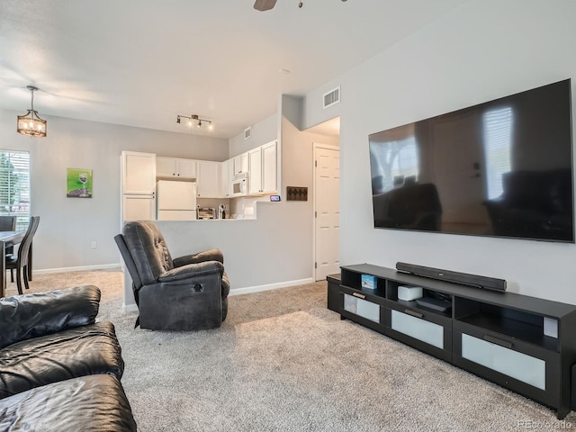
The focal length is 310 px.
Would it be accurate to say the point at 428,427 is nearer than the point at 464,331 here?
Yes

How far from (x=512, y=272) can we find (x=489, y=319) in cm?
39

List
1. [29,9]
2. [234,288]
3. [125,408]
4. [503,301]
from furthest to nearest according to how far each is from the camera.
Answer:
[234,288] → [29,9] → [503,301] → [125,408]

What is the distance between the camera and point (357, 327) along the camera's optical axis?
300 centimetres

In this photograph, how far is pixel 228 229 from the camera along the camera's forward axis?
13.5ft

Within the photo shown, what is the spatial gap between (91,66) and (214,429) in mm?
3987

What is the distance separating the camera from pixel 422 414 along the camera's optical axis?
171 cm

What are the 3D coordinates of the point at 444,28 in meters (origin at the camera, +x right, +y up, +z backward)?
(1.37, 1.65, -2.68)

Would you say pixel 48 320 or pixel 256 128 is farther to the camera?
pixel 256 128

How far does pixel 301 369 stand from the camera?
2.20 meters

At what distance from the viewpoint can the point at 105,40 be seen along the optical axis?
303 cm

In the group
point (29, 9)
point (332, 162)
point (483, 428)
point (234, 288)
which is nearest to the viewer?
point (483, 428)

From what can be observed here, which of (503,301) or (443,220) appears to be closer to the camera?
(503,301)

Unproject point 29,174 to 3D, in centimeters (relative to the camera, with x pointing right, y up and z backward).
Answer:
(-456, 74, -538)

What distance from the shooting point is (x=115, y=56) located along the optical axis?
11.0 feet

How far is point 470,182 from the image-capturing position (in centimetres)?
235

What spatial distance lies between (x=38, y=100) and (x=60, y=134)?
3.14ft

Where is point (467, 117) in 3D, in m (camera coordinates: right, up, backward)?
(1.38, 0.76, -2.34)

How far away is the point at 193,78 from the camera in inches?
155

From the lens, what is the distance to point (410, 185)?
2.83 m

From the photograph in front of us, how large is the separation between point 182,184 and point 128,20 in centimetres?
360

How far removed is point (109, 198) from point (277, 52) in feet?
14.9

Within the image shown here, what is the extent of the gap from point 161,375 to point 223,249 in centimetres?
207
